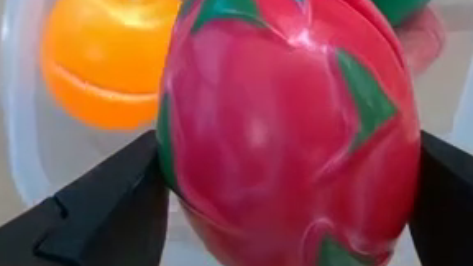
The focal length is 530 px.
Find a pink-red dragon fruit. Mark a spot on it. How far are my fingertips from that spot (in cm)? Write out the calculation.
Where the fingertips would meet: at (296, 158), depth ~ 11.0 cm
Pink-red dragon fruit: at (283, 109), depth ~ 8.2 cm
Ahead = object depth - fingertip depth = 8.2 - 11.0 = -2.8 cm
Right of the fingertips ~ -0.5 cm
Down from the fingertips ~ -1.2 cm
Distance = sqrt(ahead**2 + right**2 + down**2) = sqrt((-2.8)**2 + (-0.5)**2 + (-1.2)**2) = 3.1 cm
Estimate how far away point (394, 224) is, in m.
0.091
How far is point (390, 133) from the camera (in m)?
0.086
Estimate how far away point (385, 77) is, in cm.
8.8
